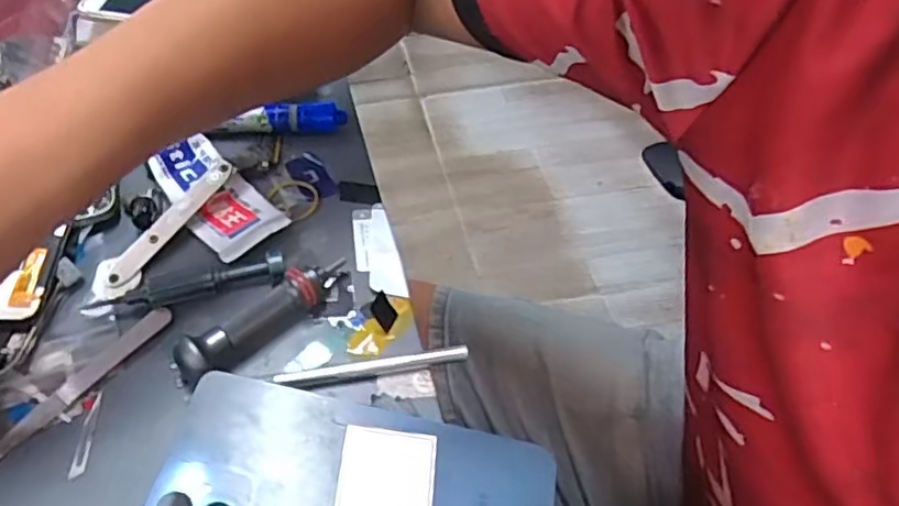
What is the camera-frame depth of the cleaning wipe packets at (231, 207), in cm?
40.8
